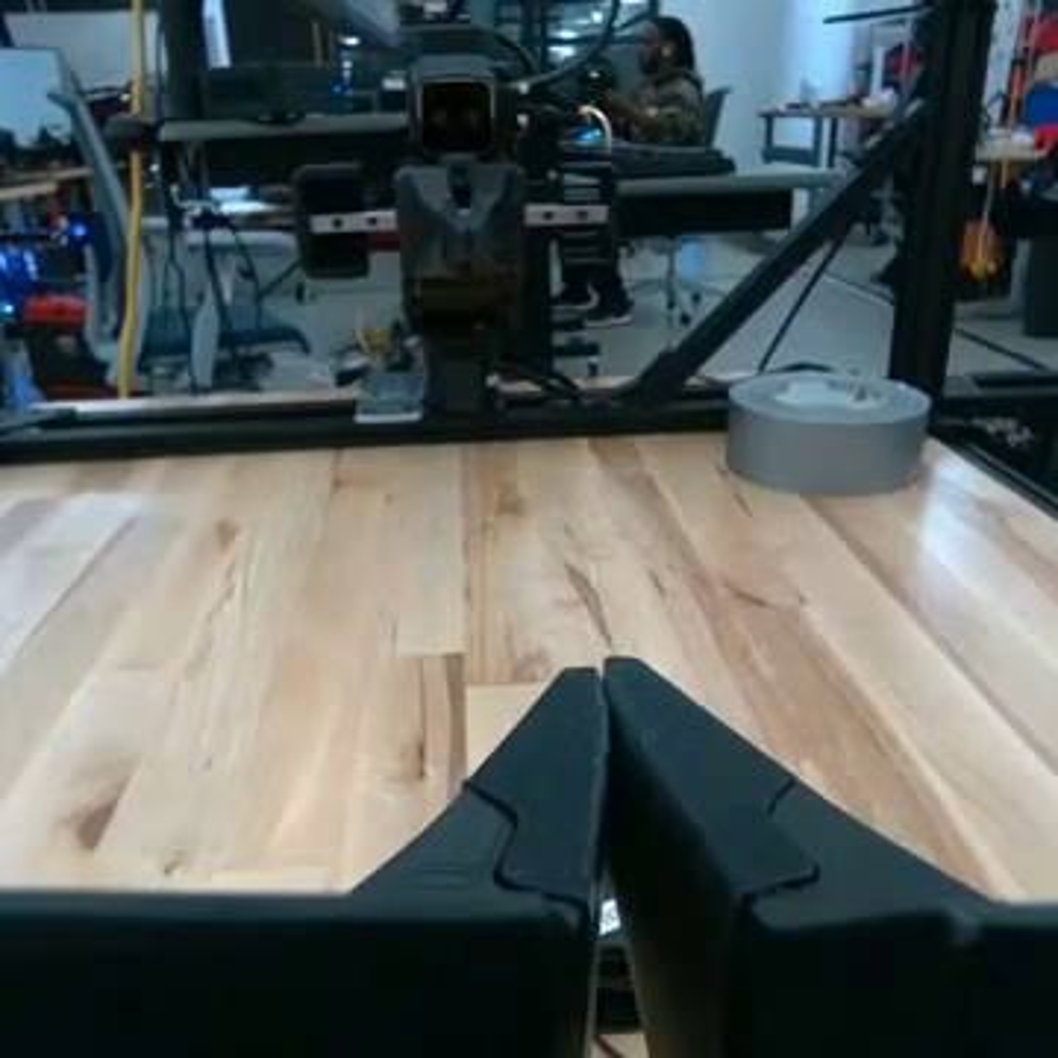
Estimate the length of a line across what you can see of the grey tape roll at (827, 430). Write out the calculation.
Real size ≈ 12.8 cm
Edge pixels: (730, 434), (924, 434)
Size in the image = 924 - 730 = 194 px
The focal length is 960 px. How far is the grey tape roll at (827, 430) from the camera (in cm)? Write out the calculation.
Depth = focal length * real size / size in the image = 960 * 12.8 / 194 = 63.3 cm
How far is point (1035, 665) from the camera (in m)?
0.438
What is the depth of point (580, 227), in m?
0.589
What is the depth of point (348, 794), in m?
0.374
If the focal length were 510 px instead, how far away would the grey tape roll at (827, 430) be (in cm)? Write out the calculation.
Depth = focal length * real size / size in the image = 510 * 12.8 / 194 = 33.6 cm
